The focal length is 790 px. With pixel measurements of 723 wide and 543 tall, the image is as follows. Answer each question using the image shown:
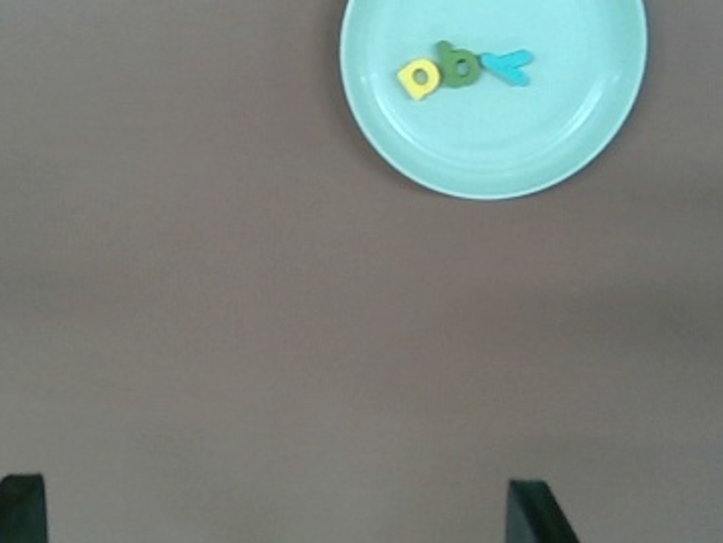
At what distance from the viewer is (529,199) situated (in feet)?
1.862

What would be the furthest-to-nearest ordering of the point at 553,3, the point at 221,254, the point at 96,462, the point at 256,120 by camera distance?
the point at 96,462 → the point at 221,254 → the point at 256,120 → the point at 553,3

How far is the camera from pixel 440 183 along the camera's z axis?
54.8 cm

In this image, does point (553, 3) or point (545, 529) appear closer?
point (545, 529)

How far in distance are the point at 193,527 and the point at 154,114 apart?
0.357 metres

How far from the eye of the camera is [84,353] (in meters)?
0.632

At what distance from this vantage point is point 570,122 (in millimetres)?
539

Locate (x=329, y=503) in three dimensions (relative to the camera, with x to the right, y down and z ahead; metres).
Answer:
(-0.028, 0.192, 0.669)

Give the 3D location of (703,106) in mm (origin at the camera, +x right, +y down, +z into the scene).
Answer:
(235, -114, 538)

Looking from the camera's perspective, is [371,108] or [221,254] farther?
[221,254]

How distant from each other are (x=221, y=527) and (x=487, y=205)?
14.10 inches

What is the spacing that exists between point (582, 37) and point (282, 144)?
8.65 inches

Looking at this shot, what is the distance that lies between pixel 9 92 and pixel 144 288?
0.178 meters

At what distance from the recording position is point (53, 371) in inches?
25.19

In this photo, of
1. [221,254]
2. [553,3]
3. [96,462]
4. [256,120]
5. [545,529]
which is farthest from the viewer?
[96,462]

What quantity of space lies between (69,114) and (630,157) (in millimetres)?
406

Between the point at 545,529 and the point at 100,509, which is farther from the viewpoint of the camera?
the point at 100,509

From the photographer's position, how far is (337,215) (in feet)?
1.902

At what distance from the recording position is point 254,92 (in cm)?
55.0

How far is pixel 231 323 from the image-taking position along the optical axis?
0.615 metres

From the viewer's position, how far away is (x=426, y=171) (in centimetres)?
54.8

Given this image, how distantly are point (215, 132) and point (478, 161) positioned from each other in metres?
0.190

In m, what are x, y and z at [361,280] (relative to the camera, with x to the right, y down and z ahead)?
(0.000, 0.006, 0.597)
